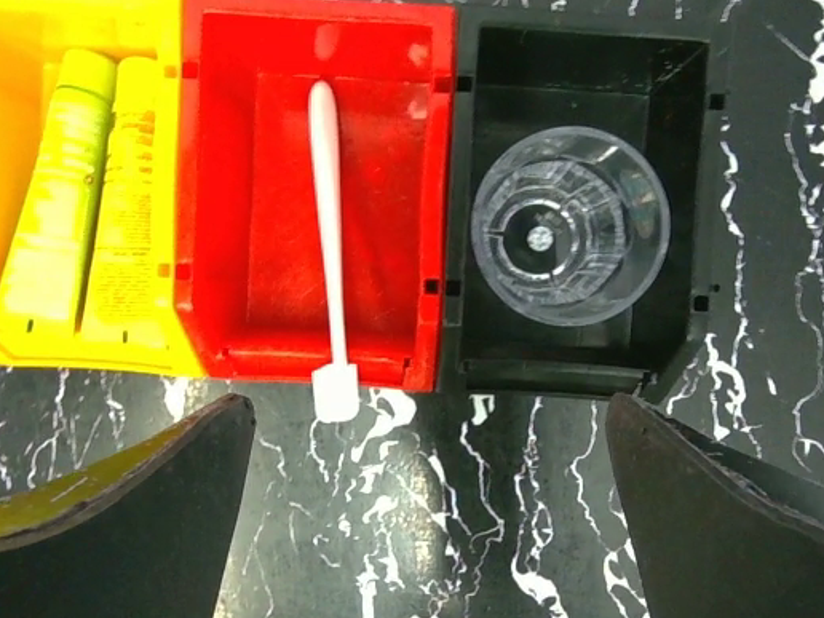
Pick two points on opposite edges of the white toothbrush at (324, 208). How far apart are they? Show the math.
Physical span ≈ 17.9 cm
Edges: (316, 85), (338, 420)
Span in pixels = √((338 - 316)² + (420 - 85)²) = 336 px
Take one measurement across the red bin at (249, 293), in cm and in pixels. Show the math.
Physical span ≈ 11.9 cm
Edges: (179, 183), (443, 198)
Span in pixels = √((443 - 179)² + (198 - 183)²) = 264 px
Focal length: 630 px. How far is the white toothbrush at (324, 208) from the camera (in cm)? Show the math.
Depth = focal length · physical span / span in pixels = 630 · 17.9 / 336 = 33.6 cm
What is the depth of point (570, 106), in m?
0.348
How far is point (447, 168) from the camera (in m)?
0.279
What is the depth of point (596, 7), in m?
0.347
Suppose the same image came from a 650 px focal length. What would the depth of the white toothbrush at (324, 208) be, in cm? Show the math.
Depth = focal length · physical span / span in pixels = 650 · 17.9 / 336 = 34.6 cm
